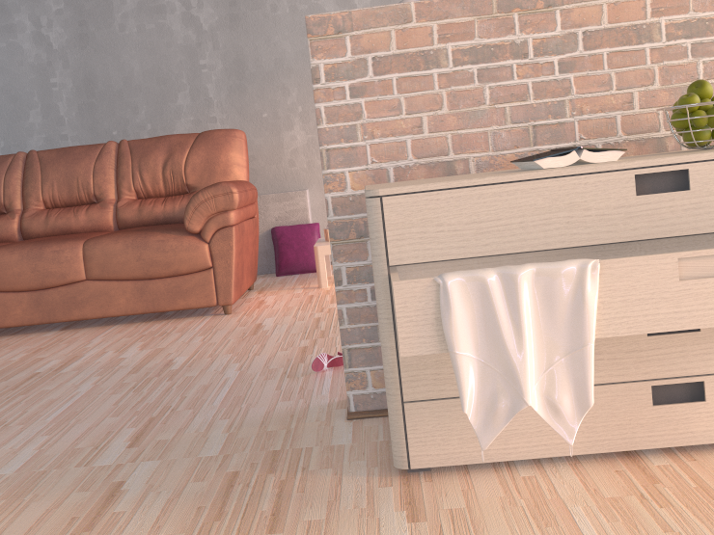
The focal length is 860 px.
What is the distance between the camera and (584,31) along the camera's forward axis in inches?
84.6

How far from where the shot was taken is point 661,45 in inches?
84.7

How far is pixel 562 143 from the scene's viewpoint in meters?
2.18

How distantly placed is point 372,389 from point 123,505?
727mm

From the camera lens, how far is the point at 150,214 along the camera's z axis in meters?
4.71

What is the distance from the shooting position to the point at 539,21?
7.04ft

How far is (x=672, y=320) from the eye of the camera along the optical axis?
1.56m

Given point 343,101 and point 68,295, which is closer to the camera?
point 343,101

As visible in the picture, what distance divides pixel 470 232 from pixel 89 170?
11.8 feet

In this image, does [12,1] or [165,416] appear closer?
[165,416]

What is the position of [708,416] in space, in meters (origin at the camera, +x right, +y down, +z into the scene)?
(0.72, 0.30, 1.80)

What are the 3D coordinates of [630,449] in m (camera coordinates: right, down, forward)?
(0.56, 0.38, 1.81)

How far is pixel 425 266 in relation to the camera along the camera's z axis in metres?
1.91

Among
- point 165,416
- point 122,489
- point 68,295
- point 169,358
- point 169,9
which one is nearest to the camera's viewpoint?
point 122,489

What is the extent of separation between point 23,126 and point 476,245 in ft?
16.0

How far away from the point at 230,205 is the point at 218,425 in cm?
194

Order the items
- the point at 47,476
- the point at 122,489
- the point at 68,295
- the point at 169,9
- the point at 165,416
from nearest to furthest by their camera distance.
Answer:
1. the point at 122,489
2. the point at 47,476
3. the point at 165,416
4. the point at 68,295
5. the point at 169,9

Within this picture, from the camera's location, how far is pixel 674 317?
1.56m

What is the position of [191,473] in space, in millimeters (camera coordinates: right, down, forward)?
(-383, 477, 1975)

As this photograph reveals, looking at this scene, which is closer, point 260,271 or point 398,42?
point 398,42

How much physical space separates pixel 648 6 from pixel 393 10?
2.06 feet

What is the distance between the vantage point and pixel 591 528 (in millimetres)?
1510

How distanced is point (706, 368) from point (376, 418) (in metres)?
0.83
